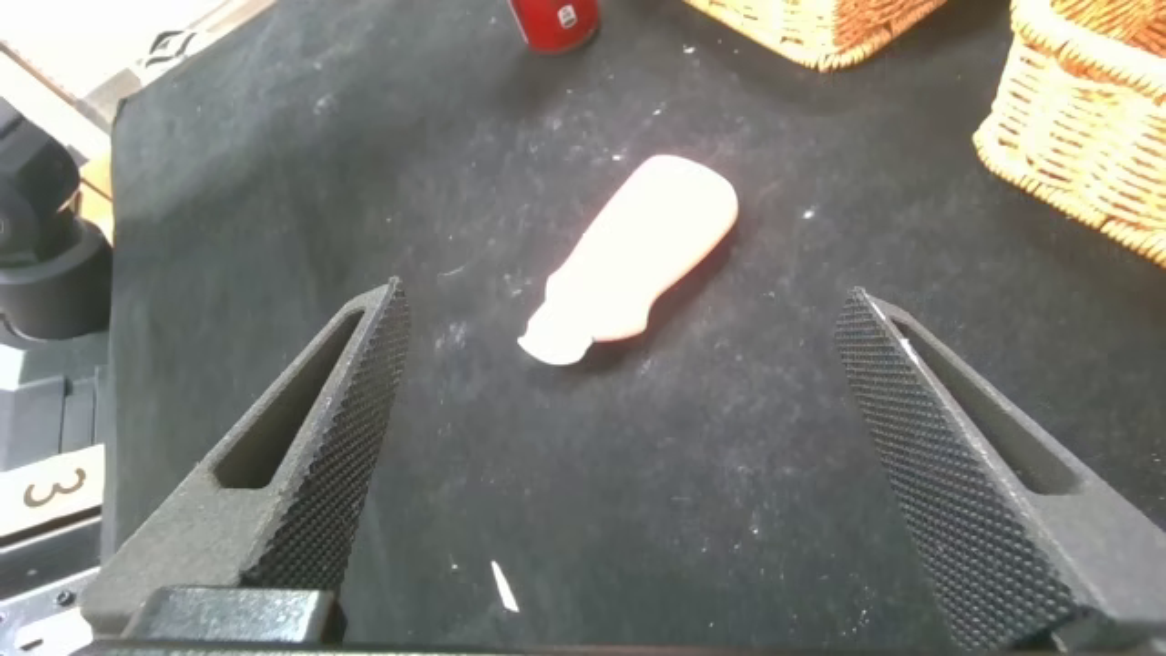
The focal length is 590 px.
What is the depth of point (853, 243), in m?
0.261
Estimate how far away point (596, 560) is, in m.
0.227
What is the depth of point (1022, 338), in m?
0.217
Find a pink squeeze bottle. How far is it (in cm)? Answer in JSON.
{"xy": [647, 239], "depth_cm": 27.2}
